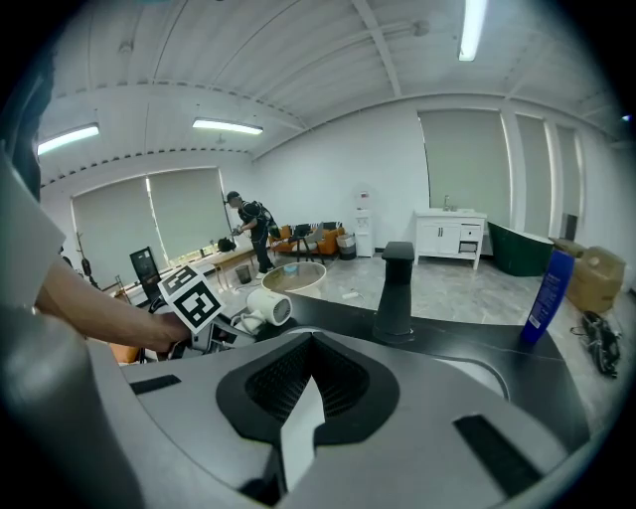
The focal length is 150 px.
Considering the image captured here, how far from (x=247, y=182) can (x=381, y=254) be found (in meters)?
3.621

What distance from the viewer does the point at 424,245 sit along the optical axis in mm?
1853

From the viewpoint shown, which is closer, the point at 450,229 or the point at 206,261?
the point at 450,229

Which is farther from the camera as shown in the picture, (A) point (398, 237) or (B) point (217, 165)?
(B) point (217, 165)

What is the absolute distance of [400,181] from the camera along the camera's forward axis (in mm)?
2063

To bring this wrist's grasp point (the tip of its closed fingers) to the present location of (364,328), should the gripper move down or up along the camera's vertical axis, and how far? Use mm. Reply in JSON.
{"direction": "down", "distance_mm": 98}

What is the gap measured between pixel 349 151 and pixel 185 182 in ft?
11.010

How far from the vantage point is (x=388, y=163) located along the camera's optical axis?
2.058 m

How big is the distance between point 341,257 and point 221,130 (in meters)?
3.234

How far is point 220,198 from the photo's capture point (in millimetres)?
3124

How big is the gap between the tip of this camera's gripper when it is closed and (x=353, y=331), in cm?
23.3

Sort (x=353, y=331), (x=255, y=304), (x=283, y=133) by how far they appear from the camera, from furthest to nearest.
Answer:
(x=283, y=133) > (x=255, y=304) > (x=353, y=331)

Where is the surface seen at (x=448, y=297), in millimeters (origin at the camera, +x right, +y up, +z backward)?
(1376, -407, -1222)

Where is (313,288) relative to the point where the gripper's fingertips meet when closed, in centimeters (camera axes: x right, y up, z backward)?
(-0.4, -18.3, -103.4)

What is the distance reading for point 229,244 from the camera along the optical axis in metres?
3.255

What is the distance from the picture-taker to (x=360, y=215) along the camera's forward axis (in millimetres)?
2380

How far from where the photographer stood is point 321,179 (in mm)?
2760

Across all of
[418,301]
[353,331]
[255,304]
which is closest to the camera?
[353,331]

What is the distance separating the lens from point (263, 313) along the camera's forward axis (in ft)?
1.080

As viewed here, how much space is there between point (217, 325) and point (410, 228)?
9.013 feet

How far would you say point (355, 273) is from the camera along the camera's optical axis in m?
2.077

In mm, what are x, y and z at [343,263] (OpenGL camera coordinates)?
(470, -97, -2459)

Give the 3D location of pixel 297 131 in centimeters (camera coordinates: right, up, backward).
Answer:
(-34.0, 249.1, -244.3)

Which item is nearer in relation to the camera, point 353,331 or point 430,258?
point 353,331

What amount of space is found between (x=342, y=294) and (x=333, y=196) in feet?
6.398

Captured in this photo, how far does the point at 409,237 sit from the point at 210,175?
433.8cm

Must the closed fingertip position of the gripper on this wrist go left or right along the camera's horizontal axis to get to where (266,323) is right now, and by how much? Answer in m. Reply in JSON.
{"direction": "left", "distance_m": 0.116}
